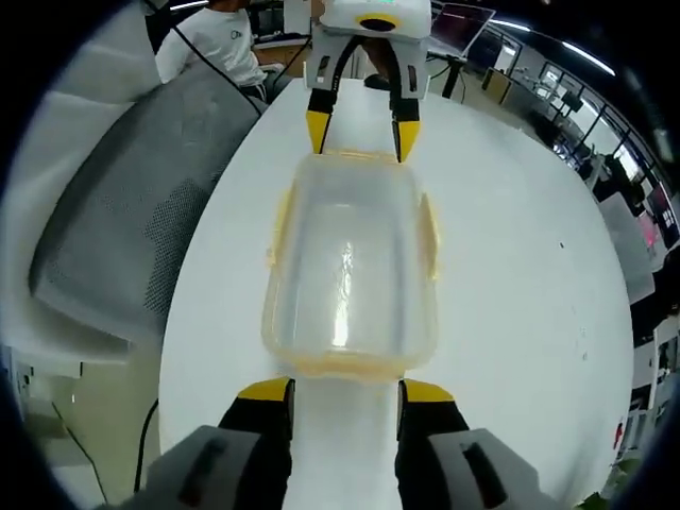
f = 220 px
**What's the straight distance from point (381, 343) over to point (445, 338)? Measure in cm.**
6.7 cm.

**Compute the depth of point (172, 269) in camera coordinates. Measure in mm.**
228 mm.

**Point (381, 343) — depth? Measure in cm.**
19.4 cm.

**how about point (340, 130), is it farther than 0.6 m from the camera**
Nope.

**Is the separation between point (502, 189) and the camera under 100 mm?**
Nope.

